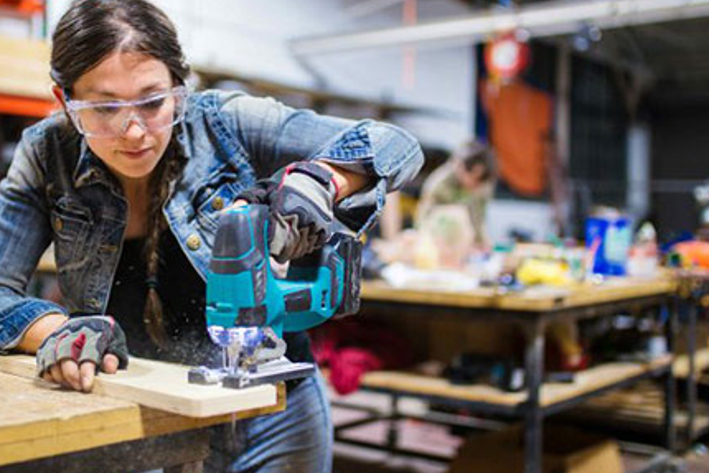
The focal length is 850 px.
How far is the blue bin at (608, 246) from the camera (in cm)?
362.5
